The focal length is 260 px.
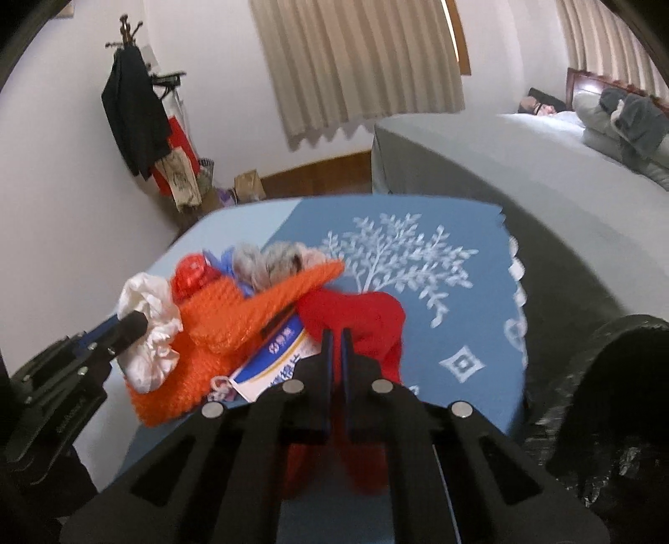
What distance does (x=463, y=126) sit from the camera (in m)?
0.955

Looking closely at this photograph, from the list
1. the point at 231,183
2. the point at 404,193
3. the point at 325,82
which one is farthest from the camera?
the point at 231,183

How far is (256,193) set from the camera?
197.2 cm

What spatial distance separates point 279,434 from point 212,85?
230.2 cm

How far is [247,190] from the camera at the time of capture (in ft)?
6.387

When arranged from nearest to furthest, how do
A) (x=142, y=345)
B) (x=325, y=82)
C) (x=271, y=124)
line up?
(x=142, y=345) < (x=325, y=82) < (x=271, y=124)

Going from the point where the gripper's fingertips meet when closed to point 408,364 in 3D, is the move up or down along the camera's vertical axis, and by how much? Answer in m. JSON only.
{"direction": "down", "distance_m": 0.032}

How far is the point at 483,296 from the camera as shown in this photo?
0.210 m

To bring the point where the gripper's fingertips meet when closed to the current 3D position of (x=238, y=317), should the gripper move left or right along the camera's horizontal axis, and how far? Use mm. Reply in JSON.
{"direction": "left", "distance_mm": 64}

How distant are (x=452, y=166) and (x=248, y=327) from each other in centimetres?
79.1

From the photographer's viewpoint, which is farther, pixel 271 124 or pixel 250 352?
pixel 271 124

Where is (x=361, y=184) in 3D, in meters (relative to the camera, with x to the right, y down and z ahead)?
(0.211, -0.754, 2.068)

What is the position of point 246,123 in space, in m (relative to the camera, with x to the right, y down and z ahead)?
(-0.724, -1.219, 1.729)

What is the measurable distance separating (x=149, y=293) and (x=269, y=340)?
0.096m

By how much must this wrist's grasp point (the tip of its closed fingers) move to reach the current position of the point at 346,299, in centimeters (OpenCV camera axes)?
(0.6, -1.9, 4.9)

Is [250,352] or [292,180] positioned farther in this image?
[292,180]

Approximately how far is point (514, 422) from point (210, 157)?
2.366 m

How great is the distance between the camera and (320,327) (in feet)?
0.546

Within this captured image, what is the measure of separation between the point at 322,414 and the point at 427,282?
196mm

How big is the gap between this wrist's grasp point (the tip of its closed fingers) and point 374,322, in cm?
3.7

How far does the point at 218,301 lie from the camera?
21.7 cm

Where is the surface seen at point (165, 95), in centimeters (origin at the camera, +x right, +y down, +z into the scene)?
(-95.7, -100.5, 92.7)

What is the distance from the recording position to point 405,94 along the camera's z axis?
162.9 cm

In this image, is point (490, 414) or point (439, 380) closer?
point (490, 414)

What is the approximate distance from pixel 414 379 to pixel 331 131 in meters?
2.102

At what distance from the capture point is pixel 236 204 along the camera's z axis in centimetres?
203.4

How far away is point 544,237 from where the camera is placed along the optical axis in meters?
0.380
